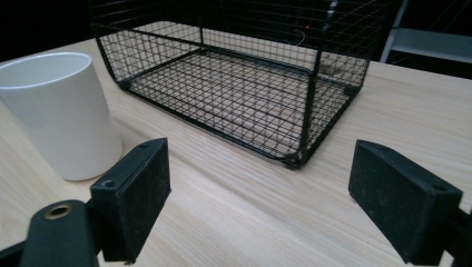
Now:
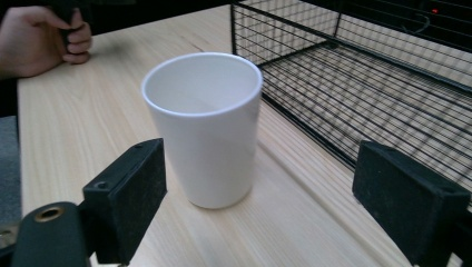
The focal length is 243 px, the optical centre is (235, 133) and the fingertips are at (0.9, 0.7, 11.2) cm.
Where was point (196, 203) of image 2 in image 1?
[69, 178]
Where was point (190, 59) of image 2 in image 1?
[26, 63]
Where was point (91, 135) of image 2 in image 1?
out of view
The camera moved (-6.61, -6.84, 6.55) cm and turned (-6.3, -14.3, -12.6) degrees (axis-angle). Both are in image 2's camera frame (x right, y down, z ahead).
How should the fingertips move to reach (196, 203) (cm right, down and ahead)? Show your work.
In image 1: (69, 178)
Lens distortion: small
With the camera's turn undone = (69, 178) rotated by (6.3, 14.3, 12.6) degrees = (145, 121)
Shift in y = 121 - 203 = -82 px
Pixels from centre = 121 - 133 = -12 px
Depth = (focal length * move down - pixels from centre * move ahead) / shift = (243 * (-6.84) - (-12) * 6.55) / (-82) = (-1662.12 - (-78.6)) / (-82) = -1583.52 / (-82) = 19.3 cm
Right of the camera = (x - centre x) * depth / focal length = (196 - 235) * 19.3 / 243 = -3.1 cm
Down from the camera = (y - centre y) * depth / focal length = (203 - 133) * 19.3 / 243 = 5.6 cm
From the fingertips = (right, down, depth) - fingertips = (-3.1, 5.6, 19.3) - (0.9, 0.7, 11.2) = (-4.0, 4.9, 8.1) cm
Between the fingers? no
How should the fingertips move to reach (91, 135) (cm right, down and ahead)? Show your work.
In image 1: out of view, so can't triangulate
Depth ~ 26.5 cm
Right of the camera = (x - centre x) * depth / focal length = (91 - 235) * 26.5 / 243 = -15.7 cm
Down from the camera = (y - centre y) * depth / focal length = (135 - 133) * 26.5 / 243 = 0.2 cm
From the fingertips = (right, down, depth) - fingertips = (-15.7, 0.2, 26.5) - (0.9, 0.7, 11.2) = (-16.6, -0.5, 15.3) cm
Between the fingers? no
